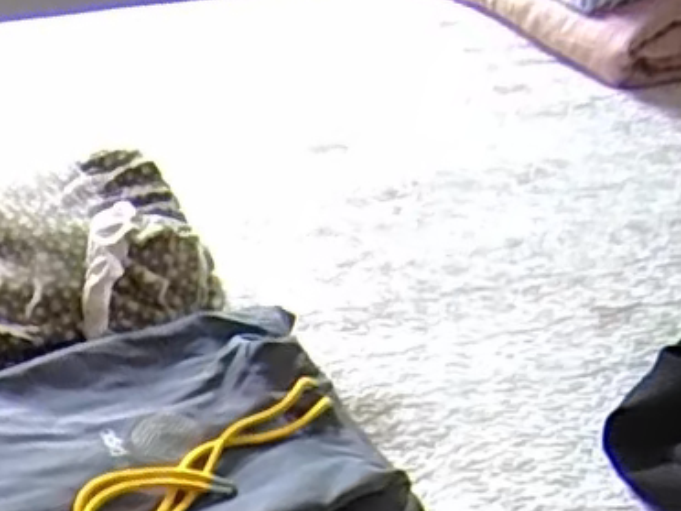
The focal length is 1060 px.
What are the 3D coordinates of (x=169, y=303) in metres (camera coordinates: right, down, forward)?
(-0.131, 0.036, 0.804)

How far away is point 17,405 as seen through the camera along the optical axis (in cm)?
68.8

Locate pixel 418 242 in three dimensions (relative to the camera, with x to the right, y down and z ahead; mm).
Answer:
(72, -12, 1002)

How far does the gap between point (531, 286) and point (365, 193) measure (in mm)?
203

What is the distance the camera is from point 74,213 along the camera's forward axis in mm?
880

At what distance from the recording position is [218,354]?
29.56 inches

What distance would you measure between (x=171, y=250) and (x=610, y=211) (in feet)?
1.598

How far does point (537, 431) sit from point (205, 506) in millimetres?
269

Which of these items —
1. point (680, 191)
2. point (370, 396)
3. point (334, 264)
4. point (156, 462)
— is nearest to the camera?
point (156, 462)

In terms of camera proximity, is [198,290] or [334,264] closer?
[198,290]

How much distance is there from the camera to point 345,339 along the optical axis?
854mm

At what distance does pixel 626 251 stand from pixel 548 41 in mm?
530

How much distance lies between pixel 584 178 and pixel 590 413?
41.1cm

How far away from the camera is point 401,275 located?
3.114ft

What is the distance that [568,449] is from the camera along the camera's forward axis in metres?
0.763

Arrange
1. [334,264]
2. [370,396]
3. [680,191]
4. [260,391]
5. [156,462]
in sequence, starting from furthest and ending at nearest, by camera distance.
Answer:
[680,191] → [334,264] → [370,396] → [260,391] → [156,462]

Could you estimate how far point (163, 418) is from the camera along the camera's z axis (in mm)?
687

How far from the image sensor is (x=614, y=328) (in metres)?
0.908

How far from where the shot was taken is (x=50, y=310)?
78.4 cm

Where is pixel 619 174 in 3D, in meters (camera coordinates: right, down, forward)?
(0.297, -0.085, 1.178)

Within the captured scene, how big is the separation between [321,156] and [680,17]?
54.6cm

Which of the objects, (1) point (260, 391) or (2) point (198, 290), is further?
(2) point (198, 290)

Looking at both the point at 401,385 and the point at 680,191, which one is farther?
the point at 680,191
